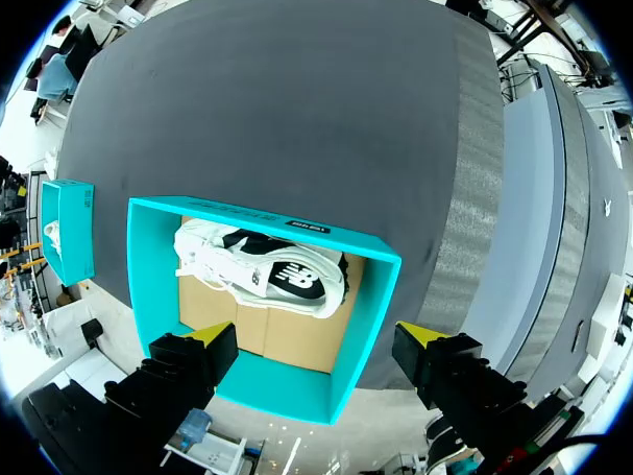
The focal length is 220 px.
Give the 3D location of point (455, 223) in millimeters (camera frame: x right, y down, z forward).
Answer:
(247, -25, 337)

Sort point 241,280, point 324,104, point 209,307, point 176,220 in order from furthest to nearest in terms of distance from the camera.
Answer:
point 209,307 → point 176,220 → point 324,104 → point 241,280

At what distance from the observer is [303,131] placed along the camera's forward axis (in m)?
0.34

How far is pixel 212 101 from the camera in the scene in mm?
336

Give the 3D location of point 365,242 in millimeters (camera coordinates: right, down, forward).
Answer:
(58, 6, 257)

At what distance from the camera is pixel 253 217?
0.858 ft

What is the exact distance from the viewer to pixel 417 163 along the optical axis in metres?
0.33

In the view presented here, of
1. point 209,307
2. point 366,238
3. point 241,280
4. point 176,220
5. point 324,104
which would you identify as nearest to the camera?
point 241,280

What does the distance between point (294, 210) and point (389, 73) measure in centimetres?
30.9

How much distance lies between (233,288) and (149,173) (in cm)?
34.5

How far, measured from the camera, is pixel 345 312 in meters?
0.37

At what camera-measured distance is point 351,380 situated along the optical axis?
0.24 meters

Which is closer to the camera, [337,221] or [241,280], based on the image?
[241,280]

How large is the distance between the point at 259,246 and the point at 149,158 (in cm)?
36.2

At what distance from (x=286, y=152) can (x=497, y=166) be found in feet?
1.35

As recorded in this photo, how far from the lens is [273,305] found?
279mm

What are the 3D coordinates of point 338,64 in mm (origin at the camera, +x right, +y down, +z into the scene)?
(40, -315, 309)

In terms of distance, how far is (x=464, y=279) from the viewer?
1.147ft

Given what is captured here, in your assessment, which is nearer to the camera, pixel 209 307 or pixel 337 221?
pixel 337 221

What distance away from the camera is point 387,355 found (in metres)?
0.38

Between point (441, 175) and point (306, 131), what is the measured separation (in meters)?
0.24

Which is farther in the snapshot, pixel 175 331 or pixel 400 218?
pixel 175 331

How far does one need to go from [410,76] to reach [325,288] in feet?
1.30
